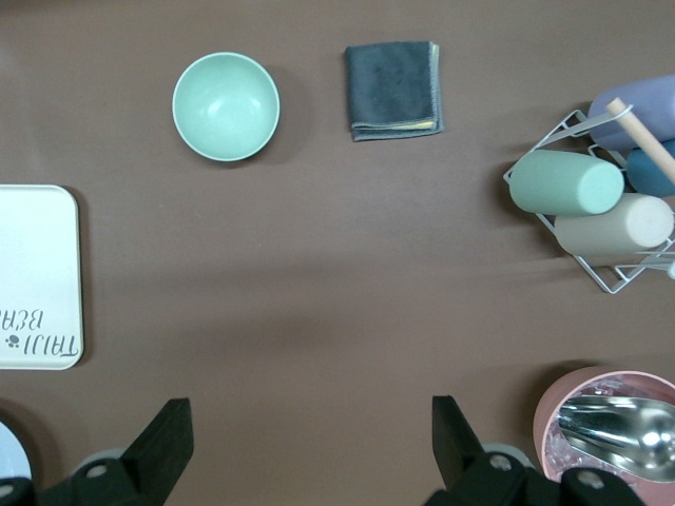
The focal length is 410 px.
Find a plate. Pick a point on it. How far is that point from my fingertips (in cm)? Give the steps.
Where the fingertips would meet: pixel (313, 403), depth ≈ 16.4 cm
Plate: pixel (40, 299), depth ≈ 58.6 cm
Ahead = object depth - fingertip depth = 58.6 - 16.4 = 42.2 cm
Right of the fingertips ≈ -42.3 cm
Down from the fingertips ≈ 0.6 cm
Straight-line distance = √(ahead² + right² + down²) = √(42.2² + (-42.3)² + 0.6²) = 59.8 cm
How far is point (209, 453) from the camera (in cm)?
60.3
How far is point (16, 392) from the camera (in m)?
0.602
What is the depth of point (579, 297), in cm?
57.4
